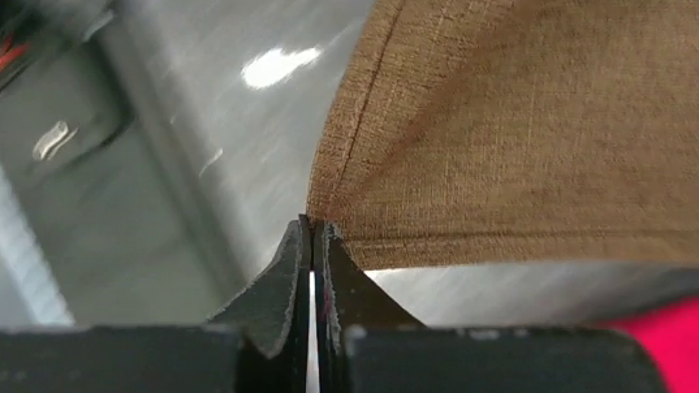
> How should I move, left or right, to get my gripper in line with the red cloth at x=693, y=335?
right
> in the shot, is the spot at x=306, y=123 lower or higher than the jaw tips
higher
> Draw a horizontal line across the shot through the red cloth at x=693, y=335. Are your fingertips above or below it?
above
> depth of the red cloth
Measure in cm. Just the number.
16.4
